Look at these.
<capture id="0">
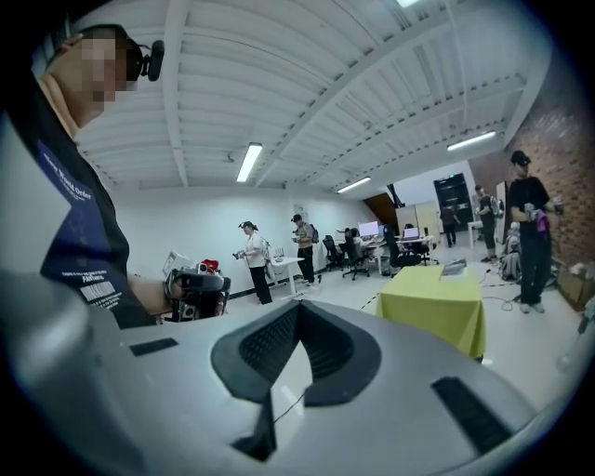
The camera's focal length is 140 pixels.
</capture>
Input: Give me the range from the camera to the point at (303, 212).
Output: 4.29 meters
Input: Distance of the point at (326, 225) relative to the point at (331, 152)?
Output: 2.50 meters
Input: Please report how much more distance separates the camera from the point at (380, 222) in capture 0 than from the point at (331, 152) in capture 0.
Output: 3.53 meters
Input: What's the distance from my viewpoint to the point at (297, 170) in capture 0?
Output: 3.63 meters
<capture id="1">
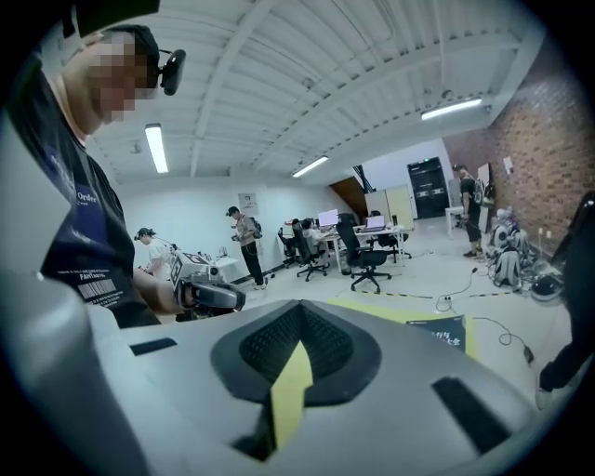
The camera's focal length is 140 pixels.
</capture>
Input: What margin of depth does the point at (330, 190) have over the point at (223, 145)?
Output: 3.53 meters
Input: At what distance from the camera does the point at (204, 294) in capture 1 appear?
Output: 0.20 meters
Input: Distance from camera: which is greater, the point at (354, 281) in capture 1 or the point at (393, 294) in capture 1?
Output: The point at (354, 281) in capture 1
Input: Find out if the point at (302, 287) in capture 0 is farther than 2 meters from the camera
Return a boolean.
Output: True
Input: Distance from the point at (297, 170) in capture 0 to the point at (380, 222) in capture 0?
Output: 5.12 meters
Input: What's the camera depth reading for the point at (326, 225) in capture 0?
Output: 4.81 meters
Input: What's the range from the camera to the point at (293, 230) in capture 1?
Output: 2.67 meters
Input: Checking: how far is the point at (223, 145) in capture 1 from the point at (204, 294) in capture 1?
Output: 3.13 meters
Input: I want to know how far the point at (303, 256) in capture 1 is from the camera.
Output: 2.73 meters
